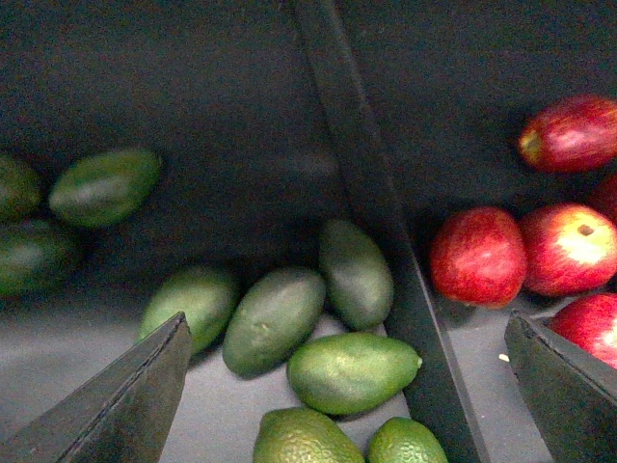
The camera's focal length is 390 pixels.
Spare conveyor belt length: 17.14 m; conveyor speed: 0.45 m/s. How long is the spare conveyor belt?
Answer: 17.14 m
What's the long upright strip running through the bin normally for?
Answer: Keeping the bin's contents separated
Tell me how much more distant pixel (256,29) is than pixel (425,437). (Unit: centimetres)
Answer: 21.0 centimeters
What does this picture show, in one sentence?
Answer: A gripper's view into a divided dark bin holding green produce on one side and red produce on the other.
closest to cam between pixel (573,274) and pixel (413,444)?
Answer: pixel (413,444)
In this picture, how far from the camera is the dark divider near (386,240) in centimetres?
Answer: 32.9 centimeters
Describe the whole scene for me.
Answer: A dark bin is split by a divider, with green oval fruit or vegetables on the left and shiny red fruit on the right. Two dark gripper fingers reach in from the lower left and lower right. The bottom of the bin looks grey where the light hits it, and the far end is in shadow.
